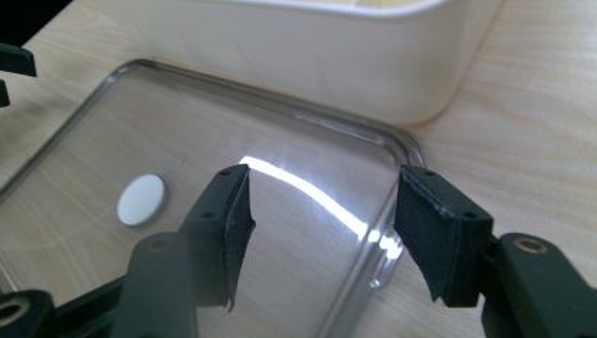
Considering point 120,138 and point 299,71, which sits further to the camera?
point 120,138

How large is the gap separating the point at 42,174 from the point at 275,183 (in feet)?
0.710

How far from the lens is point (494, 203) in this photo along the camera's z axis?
139mm

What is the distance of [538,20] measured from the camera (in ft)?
0.588

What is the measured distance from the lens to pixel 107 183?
22.6cm

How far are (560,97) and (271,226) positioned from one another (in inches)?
6.23

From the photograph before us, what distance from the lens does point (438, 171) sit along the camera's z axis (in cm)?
15.4

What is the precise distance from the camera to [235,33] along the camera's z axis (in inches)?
6.75

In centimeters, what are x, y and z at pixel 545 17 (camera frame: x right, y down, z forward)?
(14.2, -8.7, 17.9)

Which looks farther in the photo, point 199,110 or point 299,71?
point 199,110

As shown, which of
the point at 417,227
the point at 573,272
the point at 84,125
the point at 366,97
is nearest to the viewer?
the point at 573,272

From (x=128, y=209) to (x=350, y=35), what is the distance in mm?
168

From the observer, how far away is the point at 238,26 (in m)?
0.163

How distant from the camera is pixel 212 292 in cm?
7.6

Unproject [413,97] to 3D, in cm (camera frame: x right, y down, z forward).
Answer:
(5.5, -3.4, 14.9)

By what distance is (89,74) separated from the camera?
32.0cm

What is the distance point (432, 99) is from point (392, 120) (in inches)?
0.91

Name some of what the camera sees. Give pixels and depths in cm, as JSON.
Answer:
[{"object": "box wall", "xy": [314, 53], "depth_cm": 15.0}, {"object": "disc", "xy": [140, 199], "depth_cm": 19.9}]
